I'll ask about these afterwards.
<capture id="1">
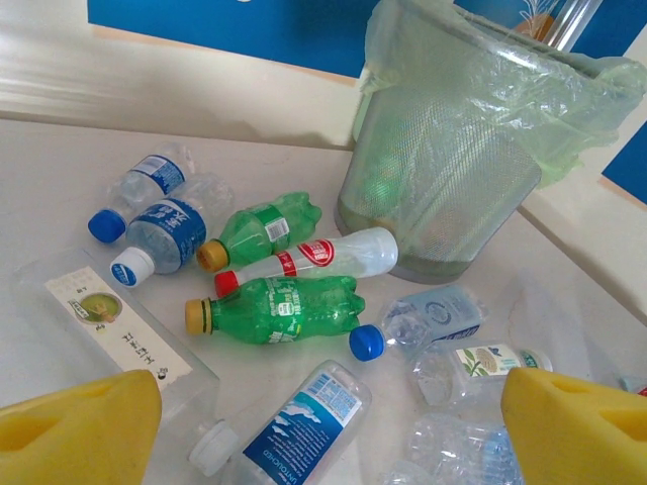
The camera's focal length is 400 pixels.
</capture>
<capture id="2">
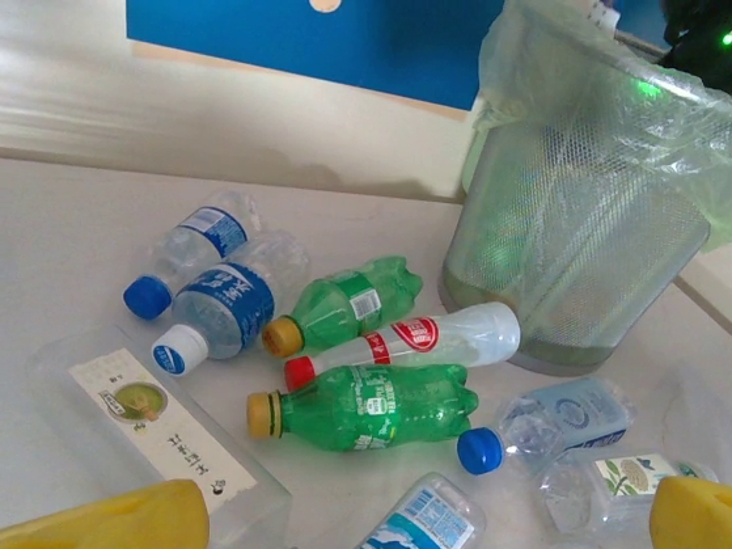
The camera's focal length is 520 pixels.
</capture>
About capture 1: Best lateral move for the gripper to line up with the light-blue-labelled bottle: left.
